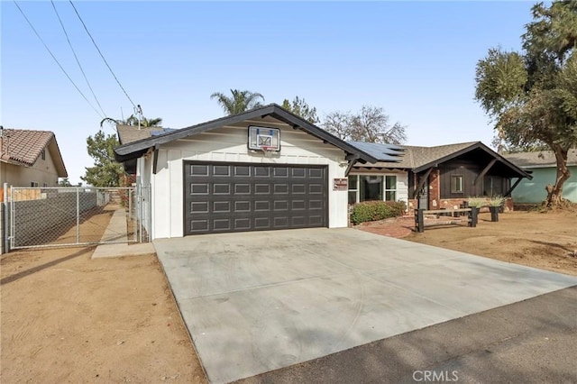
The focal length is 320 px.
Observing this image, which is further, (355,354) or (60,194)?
(60,194)

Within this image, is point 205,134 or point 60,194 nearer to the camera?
point 205,134

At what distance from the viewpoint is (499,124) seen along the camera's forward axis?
1916cm

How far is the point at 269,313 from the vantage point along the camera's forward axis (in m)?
4.09

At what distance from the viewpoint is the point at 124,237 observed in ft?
32.3

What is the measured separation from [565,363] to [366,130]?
3772cm

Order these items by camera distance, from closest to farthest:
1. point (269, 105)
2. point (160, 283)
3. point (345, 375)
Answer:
point (345, 375)
point (160, 283)
point (269, 105)

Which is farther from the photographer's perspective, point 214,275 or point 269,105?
point 269,105

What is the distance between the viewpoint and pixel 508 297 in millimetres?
4730

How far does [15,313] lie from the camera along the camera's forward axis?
13.7 feet

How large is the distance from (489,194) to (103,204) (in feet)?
103

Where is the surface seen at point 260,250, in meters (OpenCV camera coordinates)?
(-0.69, 1.41, 7.79)

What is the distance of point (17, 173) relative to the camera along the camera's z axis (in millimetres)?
15320

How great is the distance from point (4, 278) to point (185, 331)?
433cm

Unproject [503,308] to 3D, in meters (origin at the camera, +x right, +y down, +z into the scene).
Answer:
(2.90, 1.57, 4.32)

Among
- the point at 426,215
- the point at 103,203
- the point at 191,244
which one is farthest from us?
the point at 103,203

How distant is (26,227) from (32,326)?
7150 millimetres

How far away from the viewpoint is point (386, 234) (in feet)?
34.7

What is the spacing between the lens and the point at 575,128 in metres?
14.2

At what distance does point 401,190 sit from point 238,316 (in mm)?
13807

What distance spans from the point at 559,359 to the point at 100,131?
3613 centimetres

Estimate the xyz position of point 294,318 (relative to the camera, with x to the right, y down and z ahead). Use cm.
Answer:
(7, 155, 393)

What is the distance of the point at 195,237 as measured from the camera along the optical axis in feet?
30.5
